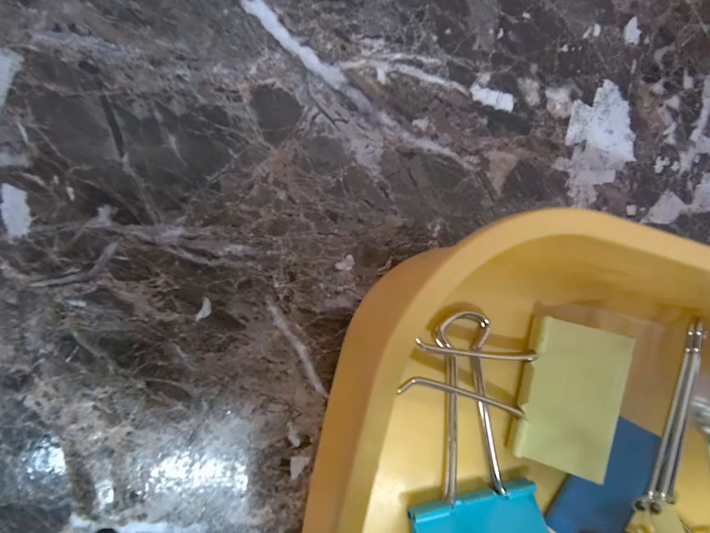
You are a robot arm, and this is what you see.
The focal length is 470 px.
Q: How far from the camera would you say the spot at pixel (330, 250) is? I need it in mm.
A: 160
Q: Estimate depth: the blue binder clip seen at (608, 484). I need it in mm.
A: 180
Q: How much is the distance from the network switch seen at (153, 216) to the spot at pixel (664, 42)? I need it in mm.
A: no network switch in view
Q: Estimate how far the spot at pixel (257, 297) lies from the spot at pixel (71, 441) in the physical scene. I need it in mm.
A: 68
